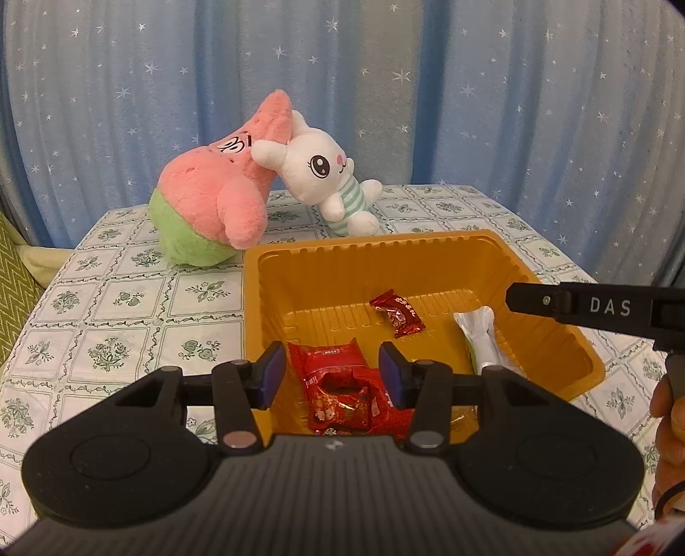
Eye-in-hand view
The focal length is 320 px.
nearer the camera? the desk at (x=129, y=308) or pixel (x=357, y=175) It looks like the desk at (x=129, y=308) is nearer.
